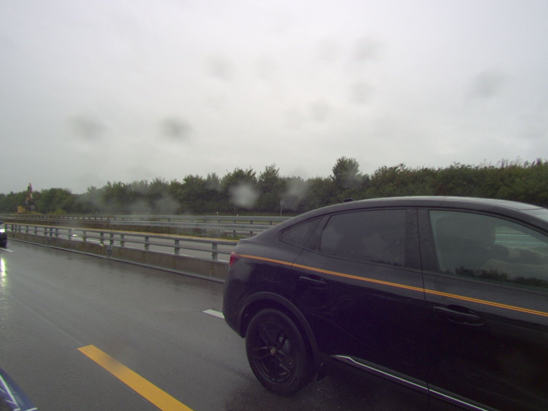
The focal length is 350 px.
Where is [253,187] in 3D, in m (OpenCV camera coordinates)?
(-3.31, -2.72, 55.41)

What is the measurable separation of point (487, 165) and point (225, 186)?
37.4 metres

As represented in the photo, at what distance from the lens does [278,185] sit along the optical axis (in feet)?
169

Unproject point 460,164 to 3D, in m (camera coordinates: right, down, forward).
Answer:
(19.31, -4.11, 35.91)

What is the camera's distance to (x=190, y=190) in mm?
63628

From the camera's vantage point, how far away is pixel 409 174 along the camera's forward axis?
3971cm

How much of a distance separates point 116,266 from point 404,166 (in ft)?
117

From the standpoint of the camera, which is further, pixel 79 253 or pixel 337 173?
pixel 337 173

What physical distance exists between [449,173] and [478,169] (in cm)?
354

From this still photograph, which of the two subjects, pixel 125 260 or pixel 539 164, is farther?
pixel 539 164

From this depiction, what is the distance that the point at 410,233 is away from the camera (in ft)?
7.53

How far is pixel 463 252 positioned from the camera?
297 centimetres

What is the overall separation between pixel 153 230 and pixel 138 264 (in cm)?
1534

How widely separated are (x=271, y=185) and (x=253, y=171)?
6798 millimetres

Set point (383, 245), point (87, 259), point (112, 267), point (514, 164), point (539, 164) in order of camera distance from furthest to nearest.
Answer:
point (514, 164) → point (539, 164) → point (87, 259) → point (112, 267) → point (383, 245)

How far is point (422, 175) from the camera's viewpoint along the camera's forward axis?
3969cm

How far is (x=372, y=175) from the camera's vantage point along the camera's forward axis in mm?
42253

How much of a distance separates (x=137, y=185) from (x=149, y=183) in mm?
5417

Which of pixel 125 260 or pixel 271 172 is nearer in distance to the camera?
pixel 125 260

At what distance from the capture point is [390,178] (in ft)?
132

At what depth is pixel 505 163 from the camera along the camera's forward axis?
38491 mm

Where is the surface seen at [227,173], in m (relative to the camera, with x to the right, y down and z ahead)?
(-7.73, -5.18, 58.42)

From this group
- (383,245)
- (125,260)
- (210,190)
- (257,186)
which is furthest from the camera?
(210,190)
